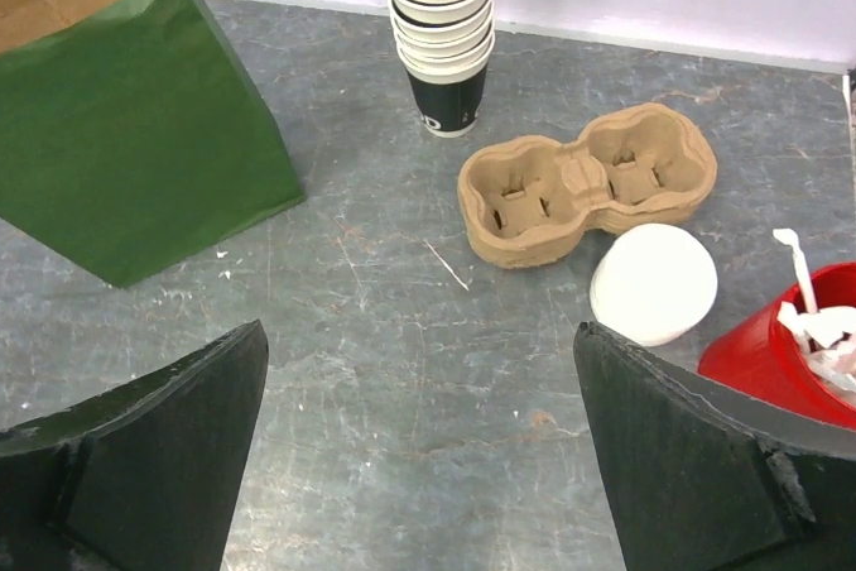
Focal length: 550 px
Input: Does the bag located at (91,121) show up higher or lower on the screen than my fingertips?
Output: higher
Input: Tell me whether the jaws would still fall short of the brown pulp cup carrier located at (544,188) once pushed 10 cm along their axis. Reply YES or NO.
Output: YES
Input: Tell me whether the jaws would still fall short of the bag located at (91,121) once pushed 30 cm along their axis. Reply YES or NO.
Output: NO
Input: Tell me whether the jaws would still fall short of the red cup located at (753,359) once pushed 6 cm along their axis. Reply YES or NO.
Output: YES
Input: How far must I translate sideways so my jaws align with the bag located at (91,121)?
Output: left: 9.1 in
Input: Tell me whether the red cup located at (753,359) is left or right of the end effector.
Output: right
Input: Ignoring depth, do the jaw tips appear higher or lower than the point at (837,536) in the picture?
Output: higher
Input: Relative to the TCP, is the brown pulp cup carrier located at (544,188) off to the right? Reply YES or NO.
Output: YES
